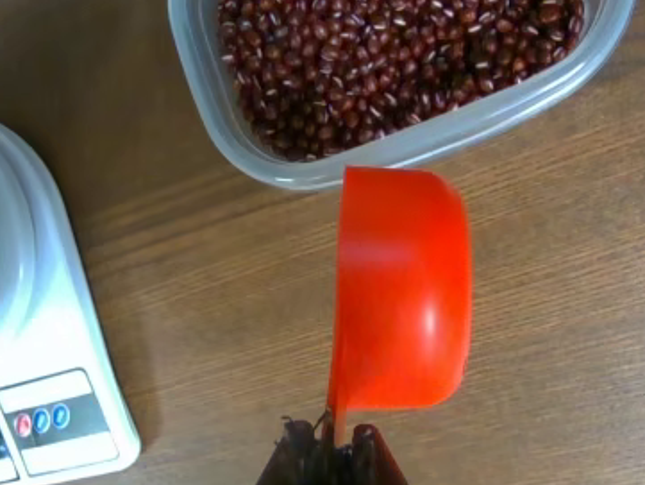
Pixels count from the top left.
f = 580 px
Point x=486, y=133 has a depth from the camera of 0.20 metres.
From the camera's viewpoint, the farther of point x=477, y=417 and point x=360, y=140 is point x=477, y=417.
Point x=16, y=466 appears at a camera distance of 0.34 metres.
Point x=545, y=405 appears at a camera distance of 0.26 metres.
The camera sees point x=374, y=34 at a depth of 0.23 metres.
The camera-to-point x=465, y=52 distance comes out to 0.23 metres.
